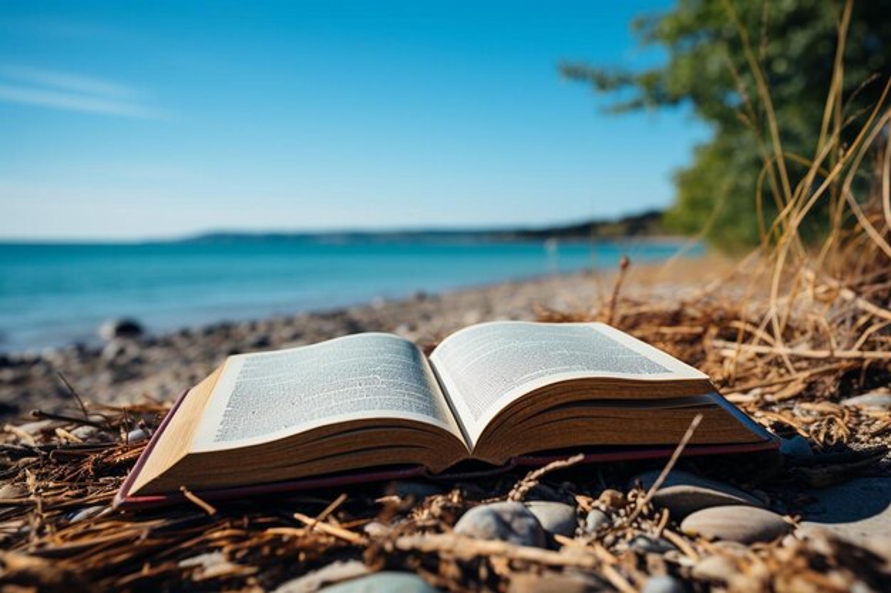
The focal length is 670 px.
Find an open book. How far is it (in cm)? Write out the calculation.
Position in the image: (429, 407)
Edge pixels: (155, 435), (708, 384)
Span in the image = sqrt((708 - 155)^2 + (435 - 384)^2) = 555 px
True span ≈ 25.9 cm
Distance from the camera = focal length * true span / span in the image = 670 * 25.9 / 555 = 31.3 cm
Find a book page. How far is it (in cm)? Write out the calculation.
Position in the image: (538, 361)
Edge pixels: (439, 373), (700, 373)
Span in the image = 700 - 439 = 261 px
True span ≈ 13.6 cm
Distance from the camera = focal length * true span / span in the image = 670 * 13.6 / 261 = 34.9 cm
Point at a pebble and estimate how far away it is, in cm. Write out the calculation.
Position in the image: (693, 492)
Edge pixels: (632, 484), (760, 501)
Span in the image = sqrt((760 - 632)^2 + (501 - 484)^2) = 129 px
True span ≈ 5.7 cm
Distance from the camera = focal length * true span / span in the image = 670 * 5.7 / 129 = 29.6 cm
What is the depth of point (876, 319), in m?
0.50
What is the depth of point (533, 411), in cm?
30.9
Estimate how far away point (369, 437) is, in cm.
29.8
